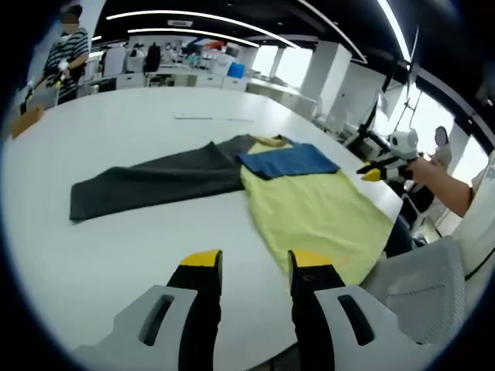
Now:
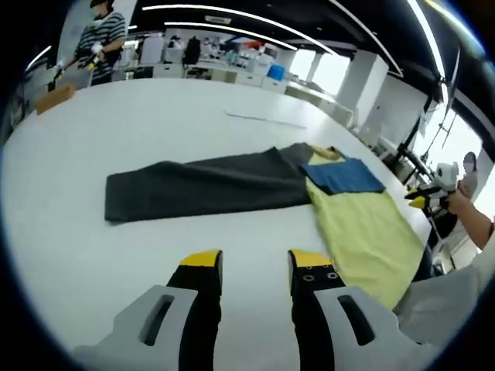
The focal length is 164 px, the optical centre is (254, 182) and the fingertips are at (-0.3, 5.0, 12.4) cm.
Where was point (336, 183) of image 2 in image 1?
[276, 168]
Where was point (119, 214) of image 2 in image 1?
[81, 214]
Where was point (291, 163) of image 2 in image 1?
[226, 154]
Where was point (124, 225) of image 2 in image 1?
[86, 222]
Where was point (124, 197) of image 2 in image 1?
[86, 199]
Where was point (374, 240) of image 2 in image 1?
[322, 221]
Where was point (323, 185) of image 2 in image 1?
[259, 171]
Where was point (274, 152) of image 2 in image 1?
[211, 146]
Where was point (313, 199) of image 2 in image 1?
[245, 185]
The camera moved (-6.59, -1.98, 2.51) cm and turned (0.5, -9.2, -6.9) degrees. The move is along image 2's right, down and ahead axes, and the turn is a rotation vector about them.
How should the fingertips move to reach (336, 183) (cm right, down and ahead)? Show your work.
Match in image 1: (276, 168)
Lens distortion: too large to triangulate
Depth by eye: about 31.1 cm
Right of the camera: about 17.2 cm
Down from the camera: about 0.3 cm
From the fingertips = (right, down, depth) - fingertips = (17.2, 0.3, 31.1) - (-0.3, 5.0, 12.4) = (17.5, -4.7, 18.7) cm
Would closing now pinch that exact spot? no
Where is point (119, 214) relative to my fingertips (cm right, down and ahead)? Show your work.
Match in image 1: (81, 214)
Lens distortion: too large to triangulate
Depth by eye: about 14.5 cm
Right of the camera: about -16.3 cm
Down from the camera: about 4.0 cm
From the fingertips = (right, down, depth) - fingertips = (-16.3, 4.0, 14.5) - (-0.3, 5.0, 12.4) = (-16.0, -1.0, 2.1) cm
Would closing now pinch that exact spot? no
